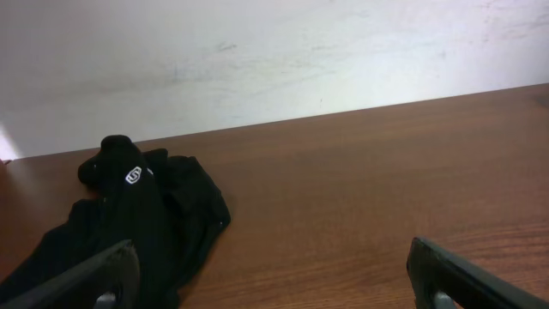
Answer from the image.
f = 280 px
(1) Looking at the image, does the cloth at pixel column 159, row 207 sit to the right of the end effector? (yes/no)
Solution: no
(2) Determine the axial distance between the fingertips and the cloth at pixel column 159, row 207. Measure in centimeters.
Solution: 18.6 cm along the approach axis.
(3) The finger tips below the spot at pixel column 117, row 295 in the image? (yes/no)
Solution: No.
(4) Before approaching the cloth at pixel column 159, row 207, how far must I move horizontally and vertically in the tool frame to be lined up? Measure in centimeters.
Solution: It's 13.2 cm to the left and 12.0 cm down in the gripper's frame.
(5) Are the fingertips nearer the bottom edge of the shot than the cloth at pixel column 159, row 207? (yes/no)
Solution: Yes.
